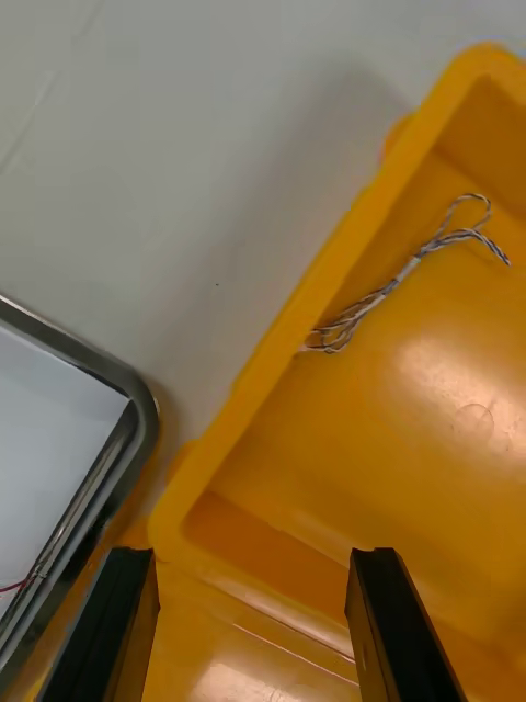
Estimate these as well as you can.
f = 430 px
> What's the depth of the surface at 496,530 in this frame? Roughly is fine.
320 millimetres
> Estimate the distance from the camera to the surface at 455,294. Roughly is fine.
291 millimetres
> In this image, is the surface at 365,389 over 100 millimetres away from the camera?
yes
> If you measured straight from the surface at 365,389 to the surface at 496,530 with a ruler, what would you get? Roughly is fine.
154 millimetres
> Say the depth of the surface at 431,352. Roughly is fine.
294 millimetres
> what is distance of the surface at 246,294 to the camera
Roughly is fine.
274 millimetres
